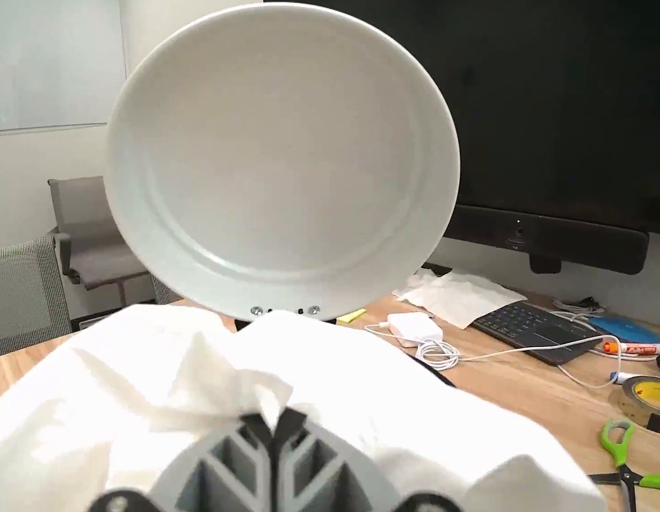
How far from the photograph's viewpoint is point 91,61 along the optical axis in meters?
2.18

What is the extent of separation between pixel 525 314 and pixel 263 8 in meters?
0.82

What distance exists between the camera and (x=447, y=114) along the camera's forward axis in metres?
0.20

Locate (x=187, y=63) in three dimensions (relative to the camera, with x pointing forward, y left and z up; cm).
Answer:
(18.2, 5.9, 8.2)

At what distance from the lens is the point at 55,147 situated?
6.929 feet

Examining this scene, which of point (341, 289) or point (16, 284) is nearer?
point (341, 289)

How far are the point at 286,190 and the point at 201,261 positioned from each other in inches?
2.71

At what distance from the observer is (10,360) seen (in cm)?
67.8

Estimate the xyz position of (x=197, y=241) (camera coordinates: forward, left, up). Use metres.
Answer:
(0.261, 0.079, 0.010)

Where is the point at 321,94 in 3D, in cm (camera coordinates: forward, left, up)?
(20.8, 0.3, 7.5)

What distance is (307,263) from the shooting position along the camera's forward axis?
0.28m

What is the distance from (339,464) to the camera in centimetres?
9.0

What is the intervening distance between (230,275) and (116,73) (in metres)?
2.50

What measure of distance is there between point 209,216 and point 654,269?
0.90 m

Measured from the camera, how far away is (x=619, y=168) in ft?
2.44

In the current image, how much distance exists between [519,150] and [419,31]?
335mm

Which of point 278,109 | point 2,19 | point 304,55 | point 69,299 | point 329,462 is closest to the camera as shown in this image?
point 329,462

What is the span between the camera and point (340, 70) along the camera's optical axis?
19.6 centimetres

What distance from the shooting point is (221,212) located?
0.830 feet

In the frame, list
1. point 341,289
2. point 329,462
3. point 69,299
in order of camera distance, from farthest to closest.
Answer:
point 69,299 > point 341,289 > point 329,462

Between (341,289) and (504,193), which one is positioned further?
(504,193)

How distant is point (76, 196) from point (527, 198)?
82.75 inches

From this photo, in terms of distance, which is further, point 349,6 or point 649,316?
point 349,6
